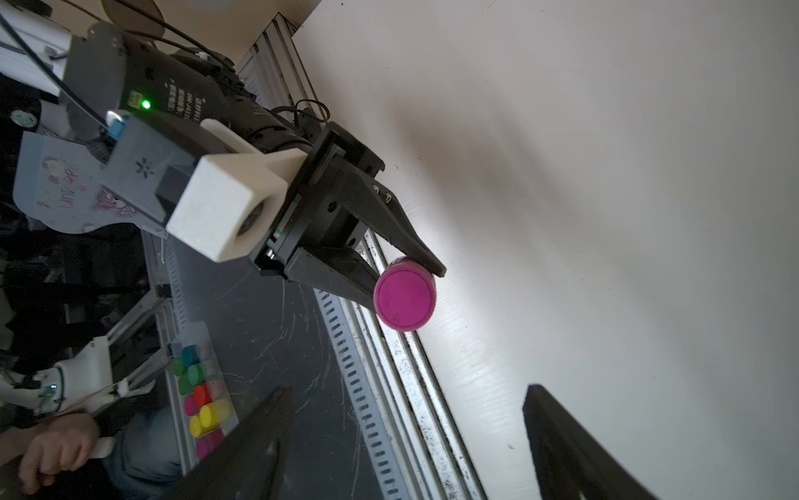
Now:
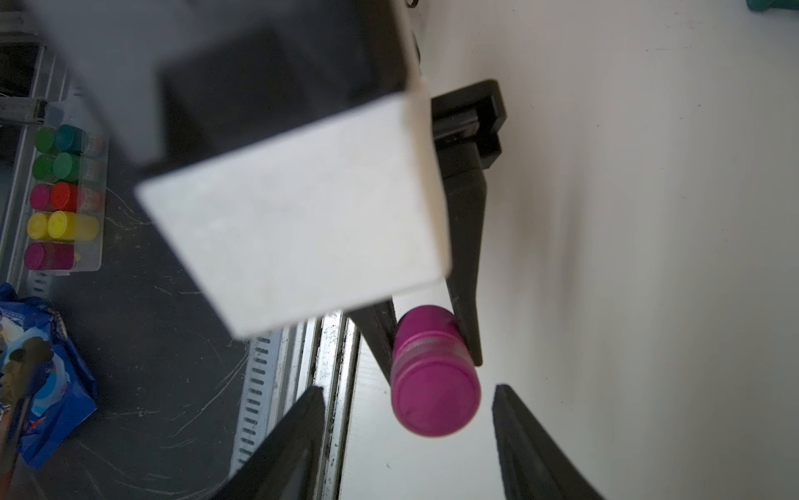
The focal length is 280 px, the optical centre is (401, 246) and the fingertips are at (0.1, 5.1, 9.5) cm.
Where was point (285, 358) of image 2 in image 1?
[385, 410]
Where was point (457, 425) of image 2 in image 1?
[427, 312]
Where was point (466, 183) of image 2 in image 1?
[343, 175]
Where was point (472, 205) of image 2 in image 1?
[355, 183]
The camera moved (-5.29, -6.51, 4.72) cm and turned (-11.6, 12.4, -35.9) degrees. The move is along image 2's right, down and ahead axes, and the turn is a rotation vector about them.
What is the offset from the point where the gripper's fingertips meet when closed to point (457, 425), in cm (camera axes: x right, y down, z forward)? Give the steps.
Same point in image 1: (427, 312)
Lens distortion: small
Corrected for the turn = (427, 312) rotated by (11.6, -12.4, 35.9) degrees = (344, 242)
Parallax in y = 242 - 425 = -183 px
Pixels from centre = 242 - 246 = -4 px
Depth = (focal length · move down - pixels from centre · move ahead) / parallax = (280 · (-6.51) - (-4) · 4.72) / (-183) = (-1822.8 - (-18.88)) / (-183) = -1803.92 / (-183) = 9.9 cm
Right of the camera ≈ 2.0 cm
Down from the camera ≈ 5.8 cm
Offset = (right, down, depth) - fingertips = (2.0, 5.8, 9.9) - (0.1, 5.1, 9.5) = (1.9, 0.7, 0.4) cm
Between the fingers? yes
